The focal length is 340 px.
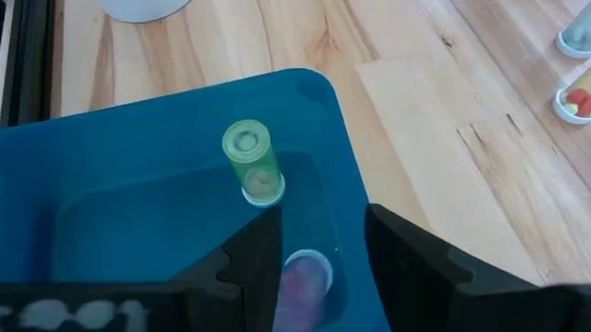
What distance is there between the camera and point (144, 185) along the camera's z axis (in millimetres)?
215

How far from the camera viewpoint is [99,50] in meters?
0.270

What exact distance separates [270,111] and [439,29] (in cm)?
16.3

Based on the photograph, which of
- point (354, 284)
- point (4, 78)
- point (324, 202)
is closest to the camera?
point (354, 284)

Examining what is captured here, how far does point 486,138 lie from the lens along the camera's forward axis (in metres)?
0.214

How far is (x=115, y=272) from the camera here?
0.192 m

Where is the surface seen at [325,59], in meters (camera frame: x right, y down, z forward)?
(0.023, -0.080, 0.250)

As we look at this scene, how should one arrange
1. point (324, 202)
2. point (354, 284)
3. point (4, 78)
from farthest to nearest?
point (4, 78), point (324, 202), point (354, 284)

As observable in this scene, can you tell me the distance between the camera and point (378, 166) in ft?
0.693

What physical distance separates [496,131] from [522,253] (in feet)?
0.255

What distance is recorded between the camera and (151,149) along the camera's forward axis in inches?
7.60

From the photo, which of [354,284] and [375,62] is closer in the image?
[354,284]

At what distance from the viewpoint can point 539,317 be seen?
0.131ft

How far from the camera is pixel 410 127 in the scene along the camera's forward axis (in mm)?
221

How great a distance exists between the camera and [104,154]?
189 millimetres

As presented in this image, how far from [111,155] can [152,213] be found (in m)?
0.042

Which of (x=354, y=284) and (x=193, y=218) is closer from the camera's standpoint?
(x=354, y=284)

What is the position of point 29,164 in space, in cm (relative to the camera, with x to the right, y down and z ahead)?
(-14.5, -0.1, 18.1)

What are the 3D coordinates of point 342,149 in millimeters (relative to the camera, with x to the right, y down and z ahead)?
(21, -8, 153)

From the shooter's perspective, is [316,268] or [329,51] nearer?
[316,268]

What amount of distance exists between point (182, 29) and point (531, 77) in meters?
0.266

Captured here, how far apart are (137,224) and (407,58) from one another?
21.6 cm

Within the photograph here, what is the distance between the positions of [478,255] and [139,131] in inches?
7.74
